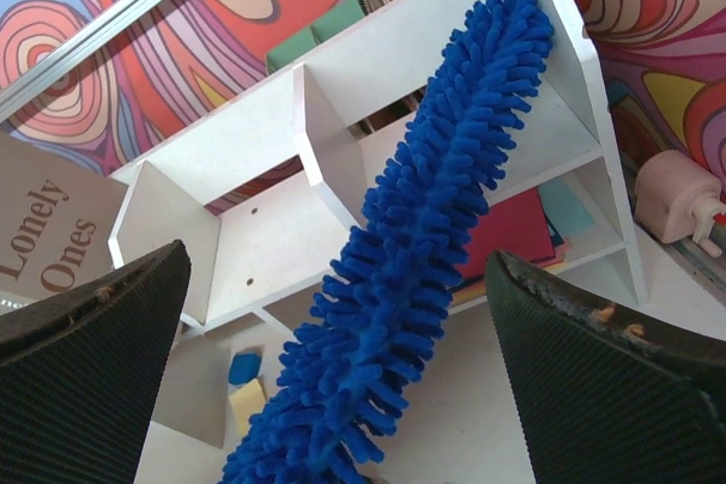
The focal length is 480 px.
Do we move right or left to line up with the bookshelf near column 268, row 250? left
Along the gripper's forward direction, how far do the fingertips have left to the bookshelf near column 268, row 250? 17.7 centimetres
